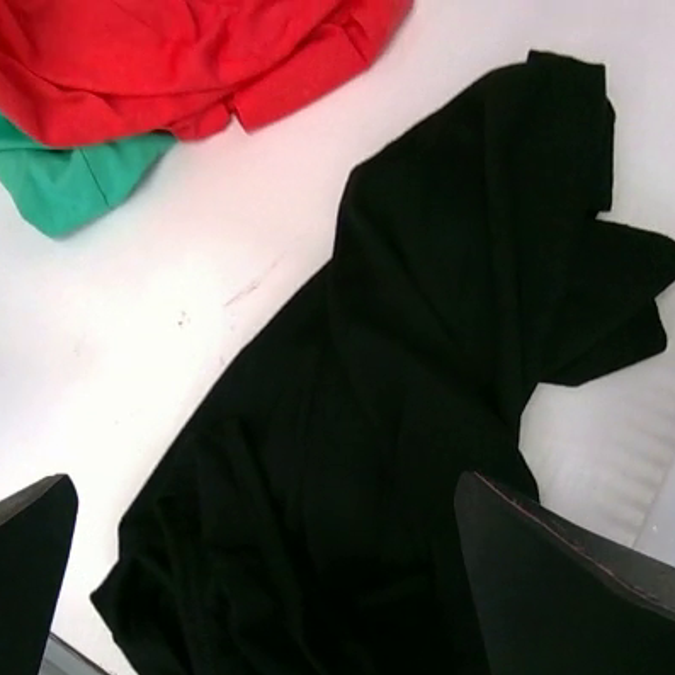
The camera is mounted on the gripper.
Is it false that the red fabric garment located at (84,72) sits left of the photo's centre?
no

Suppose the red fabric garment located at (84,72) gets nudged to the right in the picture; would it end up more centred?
yes

